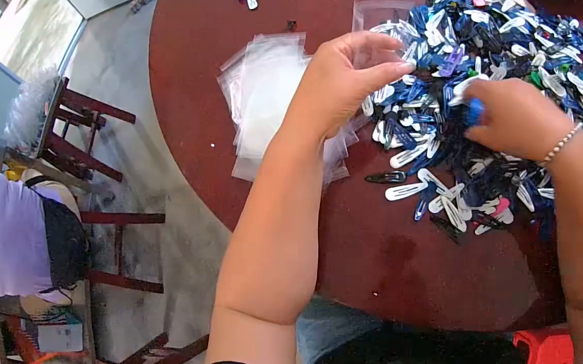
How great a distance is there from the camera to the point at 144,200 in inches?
57.31

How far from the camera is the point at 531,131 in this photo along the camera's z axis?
8.60 inches

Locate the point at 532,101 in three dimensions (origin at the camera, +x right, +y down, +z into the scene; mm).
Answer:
(214, -73, 219)

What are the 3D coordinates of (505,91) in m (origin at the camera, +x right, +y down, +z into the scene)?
(0.194, -0.084, 0.235)

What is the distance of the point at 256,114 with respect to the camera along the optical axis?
396mm

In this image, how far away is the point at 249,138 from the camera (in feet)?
1.277

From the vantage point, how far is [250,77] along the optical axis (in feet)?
1.363

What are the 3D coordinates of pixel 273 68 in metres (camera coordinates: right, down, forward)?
(-0.030, -0.151, 0.412)

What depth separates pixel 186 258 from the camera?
4.214 feet

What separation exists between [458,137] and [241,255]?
0.268 metres

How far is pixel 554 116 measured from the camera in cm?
20.8

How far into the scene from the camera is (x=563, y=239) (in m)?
0.220

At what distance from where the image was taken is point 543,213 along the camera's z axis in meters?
0.277
